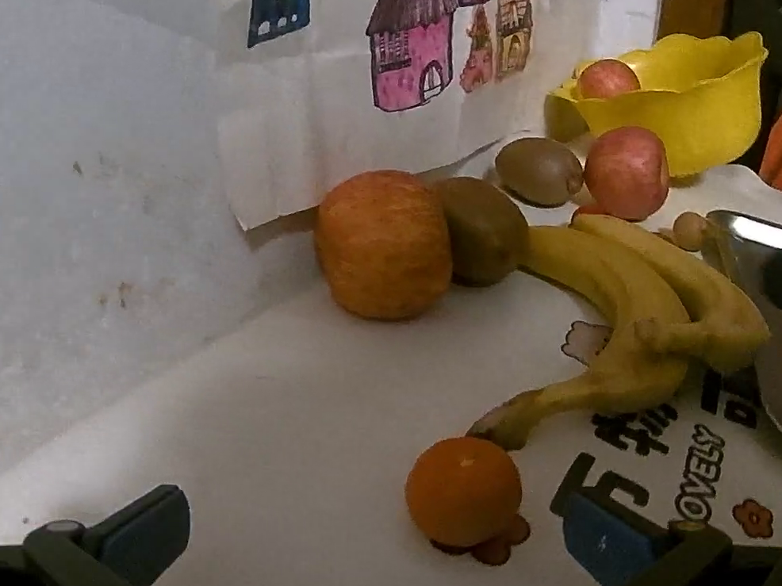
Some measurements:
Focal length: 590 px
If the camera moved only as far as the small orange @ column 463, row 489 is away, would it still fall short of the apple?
yes

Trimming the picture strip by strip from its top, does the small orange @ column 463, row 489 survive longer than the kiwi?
yes

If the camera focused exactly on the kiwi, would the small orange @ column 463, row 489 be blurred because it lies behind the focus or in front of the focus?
in front of the focus

